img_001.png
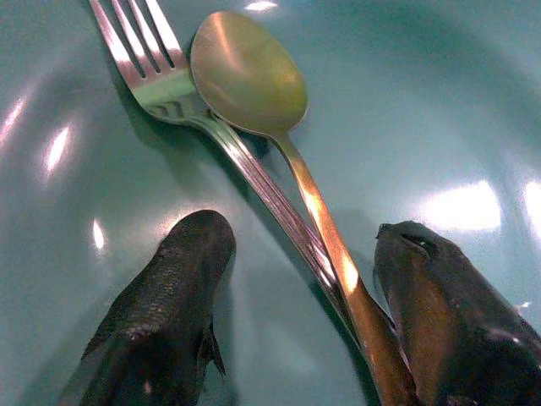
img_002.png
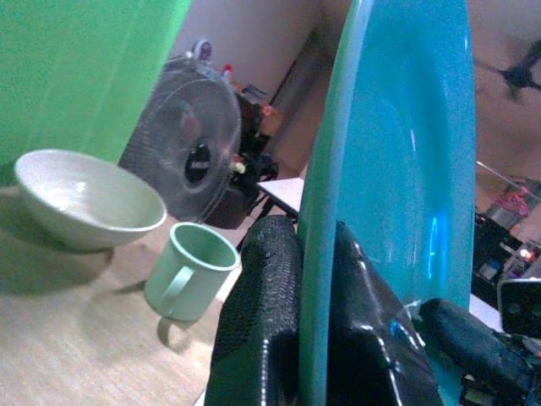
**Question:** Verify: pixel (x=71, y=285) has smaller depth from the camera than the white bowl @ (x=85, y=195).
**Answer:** Yes

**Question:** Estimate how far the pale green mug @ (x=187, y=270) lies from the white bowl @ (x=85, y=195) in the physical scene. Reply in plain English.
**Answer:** Estimated: 7.5 inches.

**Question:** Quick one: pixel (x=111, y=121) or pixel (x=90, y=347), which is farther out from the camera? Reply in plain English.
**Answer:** Pixel (x=111, y=121) is further away.

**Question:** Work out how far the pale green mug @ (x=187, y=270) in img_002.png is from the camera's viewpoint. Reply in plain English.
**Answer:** Maybe 13.6 inches.

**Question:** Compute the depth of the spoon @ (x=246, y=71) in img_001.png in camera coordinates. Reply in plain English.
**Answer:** Approximately 4.6 inches.

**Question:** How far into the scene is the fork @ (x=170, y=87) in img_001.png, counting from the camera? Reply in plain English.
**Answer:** Approximately 4.5 inches.

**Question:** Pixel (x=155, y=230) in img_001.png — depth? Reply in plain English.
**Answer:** Close to 4.1 inches.

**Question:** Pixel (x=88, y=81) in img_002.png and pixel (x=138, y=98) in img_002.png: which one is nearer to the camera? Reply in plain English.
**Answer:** Pixel (x=88, y=81) in img_002.png is the nearer one.

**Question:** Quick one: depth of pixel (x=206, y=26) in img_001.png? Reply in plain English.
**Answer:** Its depth is about 4.6 inches.

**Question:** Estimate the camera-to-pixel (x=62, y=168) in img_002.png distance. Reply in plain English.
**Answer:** About 16.2 inches.

